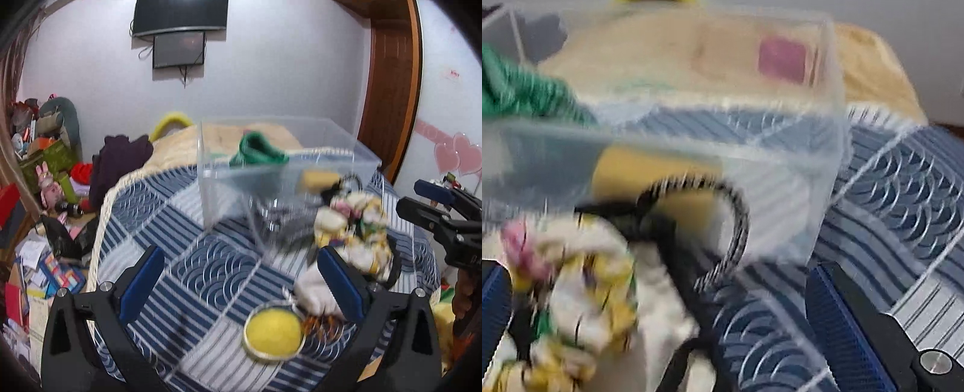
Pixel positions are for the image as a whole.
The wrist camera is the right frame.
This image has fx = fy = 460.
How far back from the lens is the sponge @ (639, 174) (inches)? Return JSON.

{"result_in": 8.0}

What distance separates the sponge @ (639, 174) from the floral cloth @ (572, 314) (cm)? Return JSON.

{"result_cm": 8.1}

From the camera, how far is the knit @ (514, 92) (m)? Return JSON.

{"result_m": 0.213}

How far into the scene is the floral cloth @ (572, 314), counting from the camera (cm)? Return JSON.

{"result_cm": 13.8}

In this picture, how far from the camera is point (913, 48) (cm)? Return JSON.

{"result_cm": 156.2}

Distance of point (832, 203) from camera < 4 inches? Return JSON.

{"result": false}

